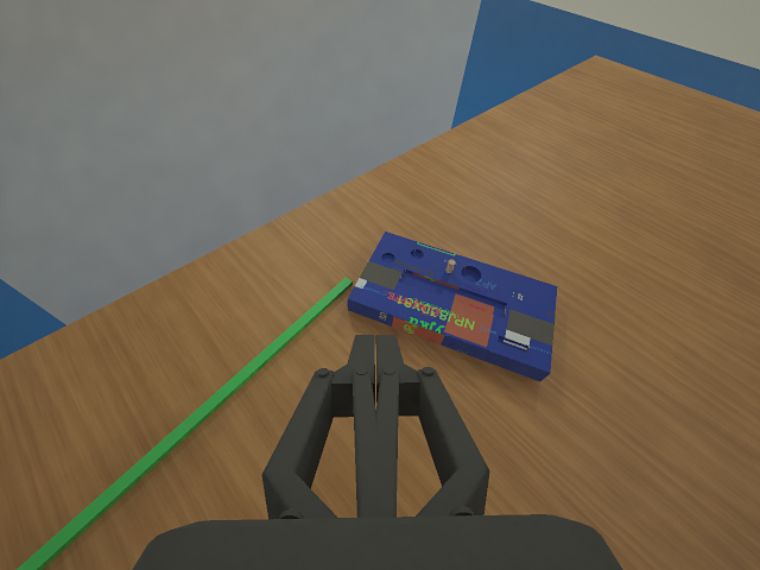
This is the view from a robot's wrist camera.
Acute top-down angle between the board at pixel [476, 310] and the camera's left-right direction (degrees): 22
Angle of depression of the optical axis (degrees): 53
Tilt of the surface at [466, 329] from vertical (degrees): 90
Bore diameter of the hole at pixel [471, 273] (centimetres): 2
